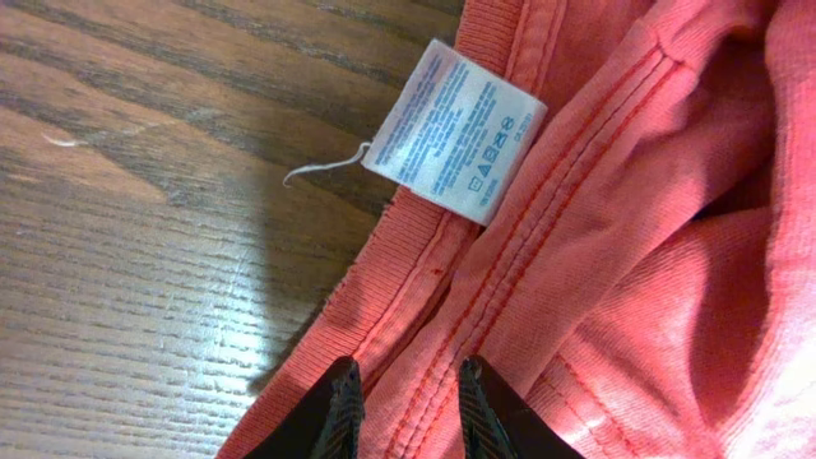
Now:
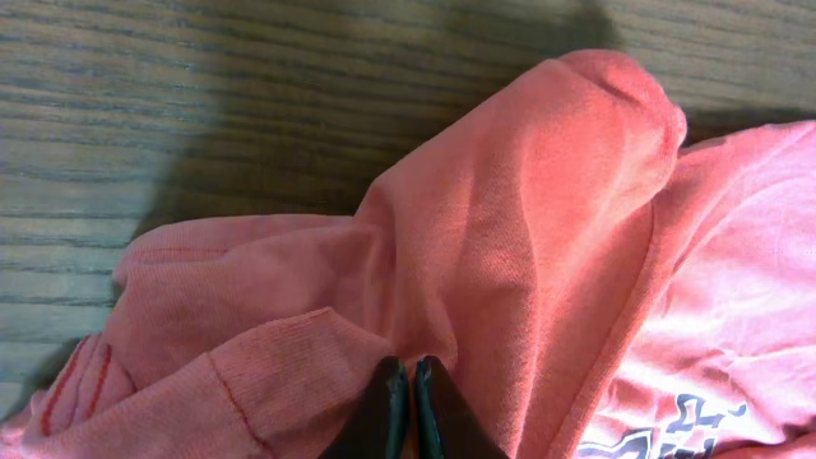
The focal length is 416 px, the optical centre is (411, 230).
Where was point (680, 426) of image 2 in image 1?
out of view
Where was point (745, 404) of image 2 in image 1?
out of view
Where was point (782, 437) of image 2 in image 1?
out of view
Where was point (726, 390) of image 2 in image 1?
out of view
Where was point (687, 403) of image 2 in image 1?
out of view
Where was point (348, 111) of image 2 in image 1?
out of view
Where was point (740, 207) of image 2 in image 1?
out of view
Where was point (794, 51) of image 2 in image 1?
out of view
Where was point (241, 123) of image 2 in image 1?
out of view
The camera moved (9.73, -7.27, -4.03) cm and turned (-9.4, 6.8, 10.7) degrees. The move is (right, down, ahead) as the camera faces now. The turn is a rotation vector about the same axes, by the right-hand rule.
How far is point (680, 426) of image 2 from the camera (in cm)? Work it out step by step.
In image 1: out of view, so can't triangulate
Depth by eye ≈ 24.3 cm
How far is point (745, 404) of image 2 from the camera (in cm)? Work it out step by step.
In image 1: out of view, so can't triangulate
Depth by eye ≈ 25.0 cm
